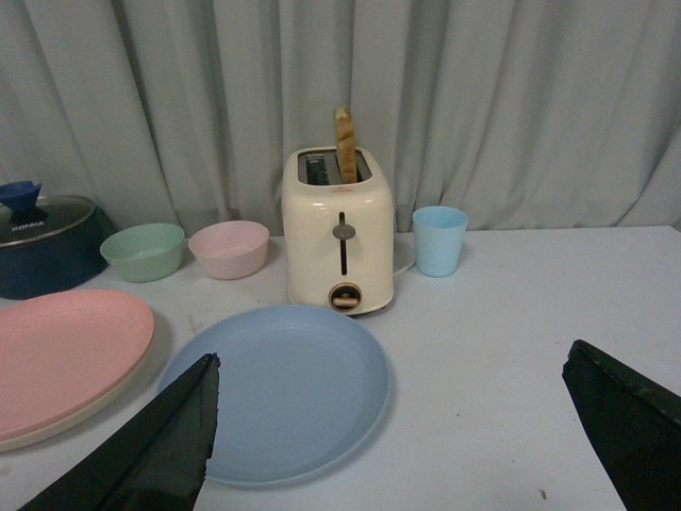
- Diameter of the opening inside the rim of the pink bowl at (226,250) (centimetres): 11 centimeters
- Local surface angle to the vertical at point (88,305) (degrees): 54°
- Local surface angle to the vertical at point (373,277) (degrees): 5°
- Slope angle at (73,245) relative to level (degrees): 88°
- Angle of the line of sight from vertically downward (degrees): 60°
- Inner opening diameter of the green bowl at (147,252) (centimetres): 10 centimeters
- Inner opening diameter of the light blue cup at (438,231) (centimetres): 7 centimeters
